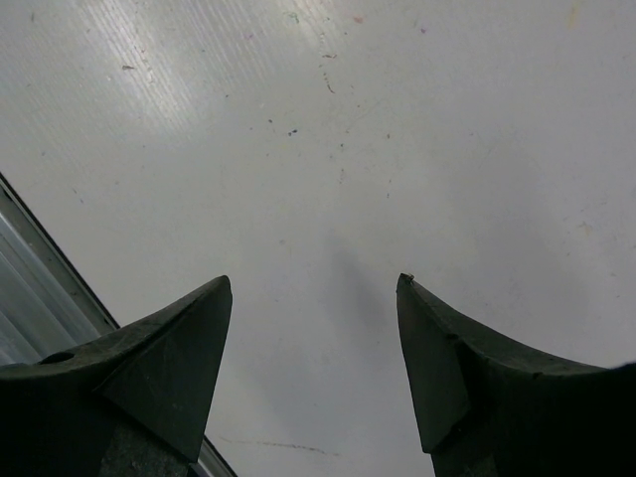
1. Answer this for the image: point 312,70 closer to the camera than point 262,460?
yes
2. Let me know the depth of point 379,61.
24.7 centimeters
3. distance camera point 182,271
27.9 centimeters
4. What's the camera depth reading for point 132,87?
24.4 centimeters
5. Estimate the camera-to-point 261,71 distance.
24.5 centimeters
